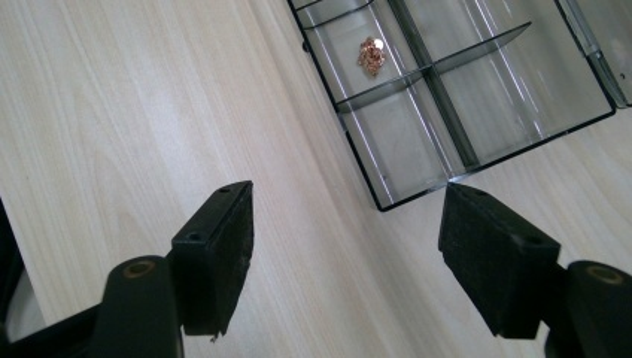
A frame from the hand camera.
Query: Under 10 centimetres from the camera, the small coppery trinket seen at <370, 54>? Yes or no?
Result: No
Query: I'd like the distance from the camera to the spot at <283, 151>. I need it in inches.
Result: 8.0 inches
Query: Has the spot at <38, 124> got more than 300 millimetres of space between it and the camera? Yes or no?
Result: No
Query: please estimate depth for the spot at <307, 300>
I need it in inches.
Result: 7.7 inches
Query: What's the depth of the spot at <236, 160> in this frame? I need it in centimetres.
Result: 20.3 centimetres
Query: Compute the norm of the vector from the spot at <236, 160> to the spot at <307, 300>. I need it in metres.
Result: 0.097 metres
